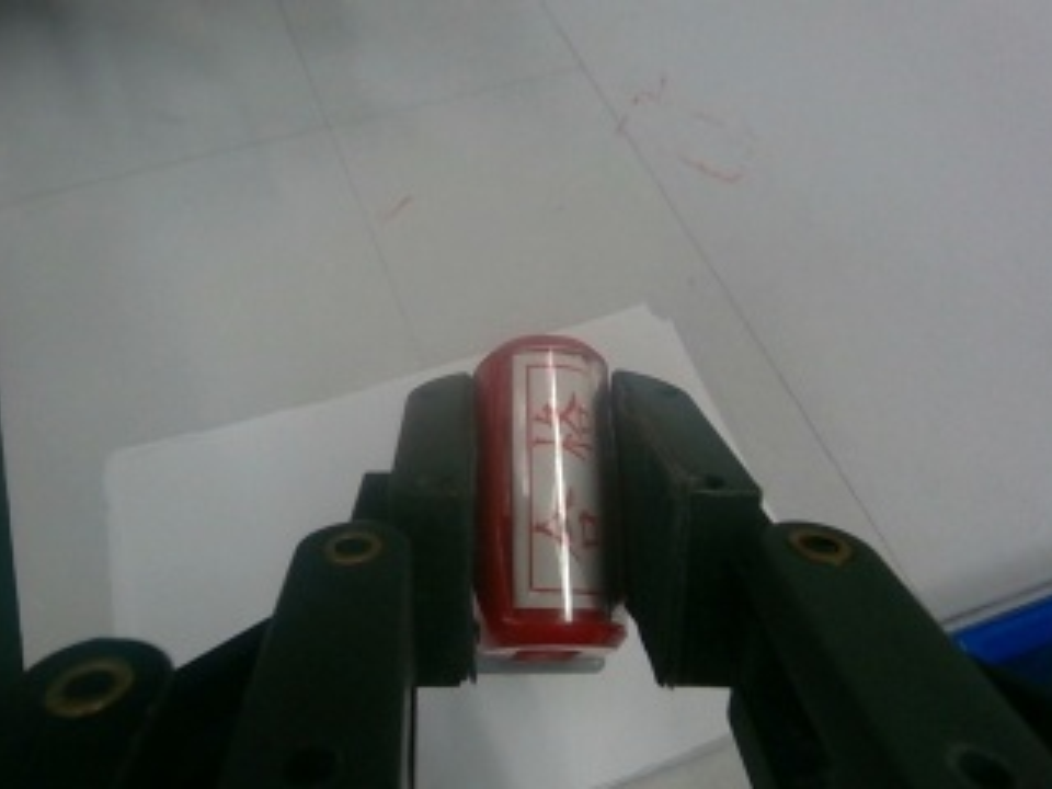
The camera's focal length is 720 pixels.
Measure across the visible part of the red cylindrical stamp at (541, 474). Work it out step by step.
Real size: about 4.7 cm
Opposite edges: (533, 336), (553, 661)
Size in the image = sqrt((553 - 533)^2 + (661 - 336)^2) = 326 px
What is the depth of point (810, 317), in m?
0.205
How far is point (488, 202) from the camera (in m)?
0.220
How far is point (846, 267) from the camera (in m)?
0.214
